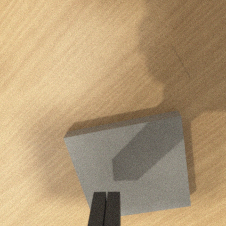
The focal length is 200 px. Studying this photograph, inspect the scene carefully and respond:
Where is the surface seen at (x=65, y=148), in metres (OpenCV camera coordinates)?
(-0.029, 0.021, 0.119)

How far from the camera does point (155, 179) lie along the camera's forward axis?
0.117m

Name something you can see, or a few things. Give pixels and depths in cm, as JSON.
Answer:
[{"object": "tile", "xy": [133, 162], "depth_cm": 11.3}]

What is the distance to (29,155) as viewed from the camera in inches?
4.82

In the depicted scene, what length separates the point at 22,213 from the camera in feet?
0.466

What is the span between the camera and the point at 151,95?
0.343 feet

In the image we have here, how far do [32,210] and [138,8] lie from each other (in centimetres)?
14.5

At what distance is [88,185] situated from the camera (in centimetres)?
12.0

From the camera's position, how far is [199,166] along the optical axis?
121 millimetres

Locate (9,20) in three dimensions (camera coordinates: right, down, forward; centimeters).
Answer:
(-4.8, -4.3, 9.3)

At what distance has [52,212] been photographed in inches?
5.52

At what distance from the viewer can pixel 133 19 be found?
9.1cm

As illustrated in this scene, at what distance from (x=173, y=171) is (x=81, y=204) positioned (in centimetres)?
6.8
